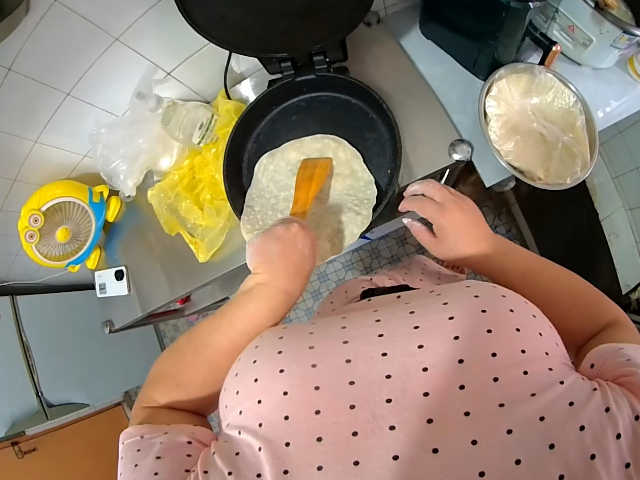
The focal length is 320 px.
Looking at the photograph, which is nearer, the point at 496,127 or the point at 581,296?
the point at 581,296

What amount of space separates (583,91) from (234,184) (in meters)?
0.784

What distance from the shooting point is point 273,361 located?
0.241 metres

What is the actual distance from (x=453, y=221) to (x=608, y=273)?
1238mm

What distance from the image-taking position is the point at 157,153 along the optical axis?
1.802 feet

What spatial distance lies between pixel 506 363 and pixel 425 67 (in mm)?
584

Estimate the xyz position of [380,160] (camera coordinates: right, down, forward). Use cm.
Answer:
(9.7, -12.9, 49.1)

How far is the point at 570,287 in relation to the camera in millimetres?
265

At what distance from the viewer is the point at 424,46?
56.0 cm

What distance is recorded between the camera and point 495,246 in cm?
32.8

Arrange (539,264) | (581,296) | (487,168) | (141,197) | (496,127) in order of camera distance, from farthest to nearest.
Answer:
(141,197) → (487,168) → (496,127) → (539,264) → (581,296)

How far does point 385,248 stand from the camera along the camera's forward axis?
132.7 centimetres

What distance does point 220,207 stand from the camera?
1.870 feet

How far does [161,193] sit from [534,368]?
64.3 cm

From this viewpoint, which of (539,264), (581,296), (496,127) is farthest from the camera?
(496,127)

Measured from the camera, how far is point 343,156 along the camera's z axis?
1.632 ft

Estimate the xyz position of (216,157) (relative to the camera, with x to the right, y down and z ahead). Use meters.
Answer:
(-0.198, -0.155, 0.563)

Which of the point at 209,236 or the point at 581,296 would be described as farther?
the point at 209,236

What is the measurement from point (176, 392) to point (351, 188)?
38.2cm

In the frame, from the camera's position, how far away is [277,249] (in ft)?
1.119

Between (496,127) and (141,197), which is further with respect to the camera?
(141,197)

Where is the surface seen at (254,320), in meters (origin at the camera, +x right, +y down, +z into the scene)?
(-0.069, 0.083, 0.318)

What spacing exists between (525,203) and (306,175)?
1018mm
